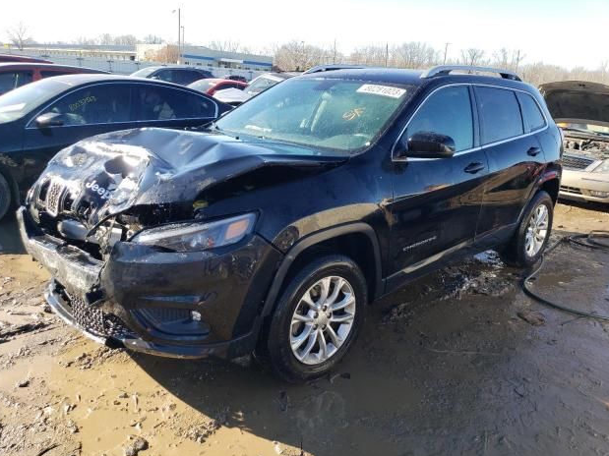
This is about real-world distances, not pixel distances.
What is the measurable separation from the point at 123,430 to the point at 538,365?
268 centimetres

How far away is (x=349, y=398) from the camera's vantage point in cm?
298

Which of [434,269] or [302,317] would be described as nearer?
[302,317]

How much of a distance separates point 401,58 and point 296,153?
68312 mm

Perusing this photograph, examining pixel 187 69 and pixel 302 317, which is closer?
pixel 302 317

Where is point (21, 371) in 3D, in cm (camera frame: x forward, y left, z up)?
(305, 171, -87)

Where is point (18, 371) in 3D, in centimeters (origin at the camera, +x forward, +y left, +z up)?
(304, 172, -87)

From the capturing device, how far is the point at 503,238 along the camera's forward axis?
4700mm

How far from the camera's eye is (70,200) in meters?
3.01

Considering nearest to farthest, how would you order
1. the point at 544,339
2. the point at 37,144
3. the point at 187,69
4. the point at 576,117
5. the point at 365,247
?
the point at 365,247 < the point at 544,339 < the point at 37,144 < the point at 576,117 < the point at 187,69

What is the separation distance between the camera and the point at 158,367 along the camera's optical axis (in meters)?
3.16

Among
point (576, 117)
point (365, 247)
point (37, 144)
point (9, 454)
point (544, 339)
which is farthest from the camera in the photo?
point (576, 117)

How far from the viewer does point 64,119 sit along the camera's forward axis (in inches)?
222

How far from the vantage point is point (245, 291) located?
2.55m

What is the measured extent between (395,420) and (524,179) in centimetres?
283

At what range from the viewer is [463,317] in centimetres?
412

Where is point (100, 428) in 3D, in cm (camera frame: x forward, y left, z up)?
(262, 106, -104)

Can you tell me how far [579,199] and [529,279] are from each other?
159 inches

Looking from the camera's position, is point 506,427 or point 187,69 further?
point 187,69

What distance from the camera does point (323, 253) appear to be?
9.83 ft

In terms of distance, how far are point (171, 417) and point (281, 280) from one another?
956 millimetres

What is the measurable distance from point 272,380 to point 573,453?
66.2 inches

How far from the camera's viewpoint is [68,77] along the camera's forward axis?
6253mm
